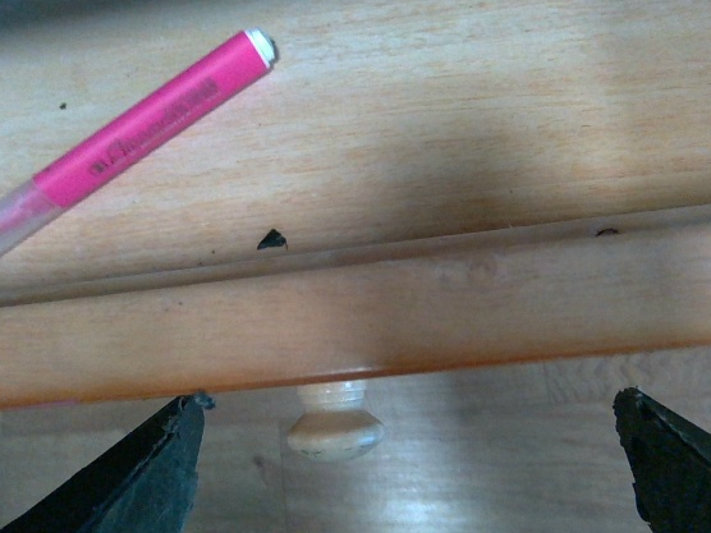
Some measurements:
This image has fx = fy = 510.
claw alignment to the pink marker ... Left by 9.5 centimetres; up by 2.3 centimetres
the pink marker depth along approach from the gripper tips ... 11.1 centimetres
